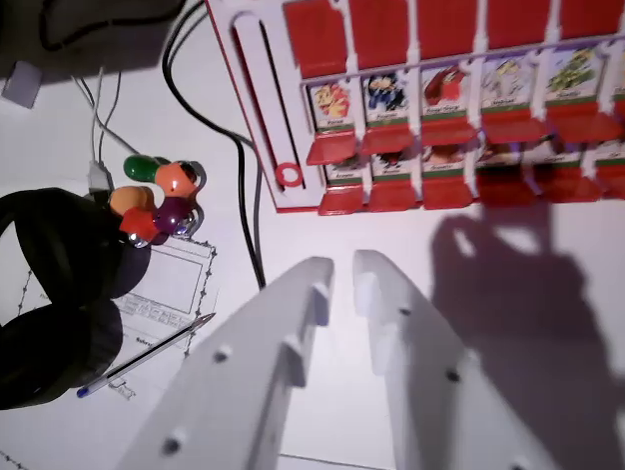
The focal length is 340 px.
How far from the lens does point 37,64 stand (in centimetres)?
35.6

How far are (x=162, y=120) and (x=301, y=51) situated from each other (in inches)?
6.97

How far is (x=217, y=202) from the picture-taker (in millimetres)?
282

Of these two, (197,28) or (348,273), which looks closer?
(348,273)

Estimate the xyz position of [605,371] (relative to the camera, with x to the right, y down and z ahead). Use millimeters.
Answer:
(171, 80, 203)

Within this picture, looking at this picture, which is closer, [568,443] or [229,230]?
[568,443]

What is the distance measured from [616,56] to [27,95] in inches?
18.78

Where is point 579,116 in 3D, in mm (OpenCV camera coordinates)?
(134, -60, 172)

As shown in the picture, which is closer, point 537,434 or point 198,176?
point 537,434

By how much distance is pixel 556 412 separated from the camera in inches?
8.18

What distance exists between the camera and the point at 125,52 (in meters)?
0.325

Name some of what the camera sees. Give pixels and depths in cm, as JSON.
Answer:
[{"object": "white bench", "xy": [551, 417], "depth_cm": 20.8}]

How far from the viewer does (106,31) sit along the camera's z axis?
33.4cm

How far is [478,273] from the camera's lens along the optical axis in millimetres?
226

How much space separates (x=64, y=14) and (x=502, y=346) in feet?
1.644

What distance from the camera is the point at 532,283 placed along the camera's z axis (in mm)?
217

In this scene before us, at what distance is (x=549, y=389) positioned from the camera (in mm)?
210

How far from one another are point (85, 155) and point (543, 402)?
0.410 metres
